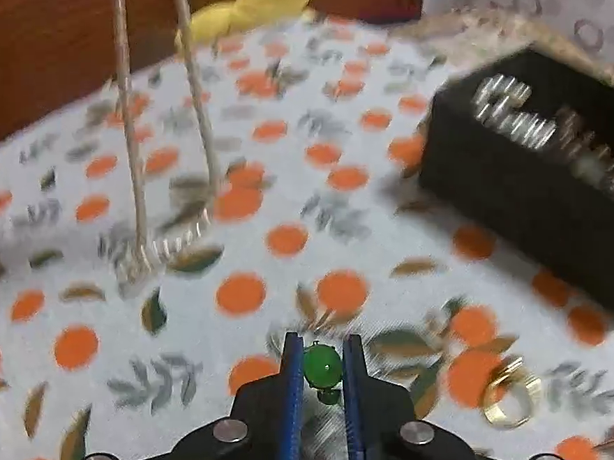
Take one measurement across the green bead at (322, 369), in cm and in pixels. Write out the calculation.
Actual size ~ 1.2 cm
Edge pixels: (322, 344), (322, 389)
Size in the image = 389 - 344 = 45 px
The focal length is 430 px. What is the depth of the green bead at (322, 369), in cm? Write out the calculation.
Distance from the camera = focal length * actual size / size in the image = 430 * 1.2 / 45 = 11.5 cm
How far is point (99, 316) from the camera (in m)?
0.168
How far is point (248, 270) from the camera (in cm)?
18.6
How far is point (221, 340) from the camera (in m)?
0.162
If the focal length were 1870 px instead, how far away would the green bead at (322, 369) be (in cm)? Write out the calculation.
Distance from the camera = focal length * actual size / size in the image = 1870 * 1.2 / 45 = 49.9 cm
